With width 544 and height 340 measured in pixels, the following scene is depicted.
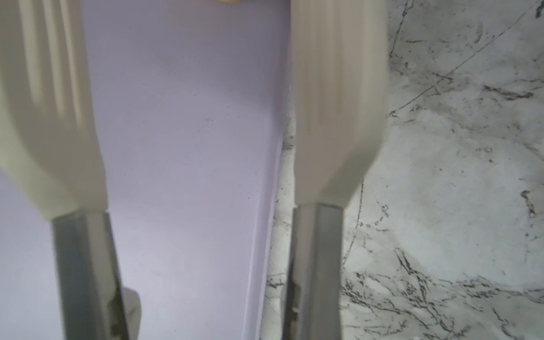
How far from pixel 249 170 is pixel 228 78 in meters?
0.054

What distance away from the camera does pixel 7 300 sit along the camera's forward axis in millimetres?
180

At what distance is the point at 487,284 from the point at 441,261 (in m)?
0.035

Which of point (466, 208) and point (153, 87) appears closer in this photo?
point (153, 87)

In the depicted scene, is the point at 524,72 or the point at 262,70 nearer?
the point at 262,70

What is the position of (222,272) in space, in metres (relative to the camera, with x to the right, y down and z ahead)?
(-0.035, 0.064, 0.199)

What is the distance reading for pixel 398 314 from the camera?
23.1 cm

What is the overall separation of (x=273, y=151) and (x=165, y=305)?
0.123 metres

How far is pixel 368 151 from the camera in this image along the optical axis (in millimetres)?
63

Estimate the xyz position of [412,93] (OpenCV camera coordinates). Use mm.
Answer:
(82, -44, 199)

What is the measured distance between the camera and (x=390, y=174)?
208 millimetres

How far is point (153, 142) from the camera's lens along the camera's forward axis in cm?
17.4

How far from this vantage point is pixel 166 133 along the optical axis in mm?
174

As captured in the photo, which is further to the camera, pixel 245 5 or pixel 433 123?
pixel 433 123

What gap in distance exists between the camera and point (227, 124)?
180mm

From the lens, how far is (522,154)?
219mm

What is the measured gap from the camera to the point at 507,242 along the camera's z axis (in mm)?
231

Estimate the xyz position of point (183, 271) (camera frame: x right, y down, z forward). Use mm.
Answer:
(-60, 64, 195)

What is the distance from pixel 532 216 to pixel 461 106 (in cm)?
8.4

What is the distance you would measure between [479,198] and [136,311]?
21.8 centimetres

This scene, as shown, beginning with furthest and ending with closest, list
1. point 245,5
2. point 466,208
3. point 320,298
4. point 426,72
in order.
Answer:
point 466,208, point 426,72, point 245,5, point 320,298

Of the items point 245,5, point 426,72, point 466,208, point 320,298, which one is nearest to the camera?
point 320,298

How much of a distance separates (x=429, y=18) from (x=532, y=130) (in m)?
0.093
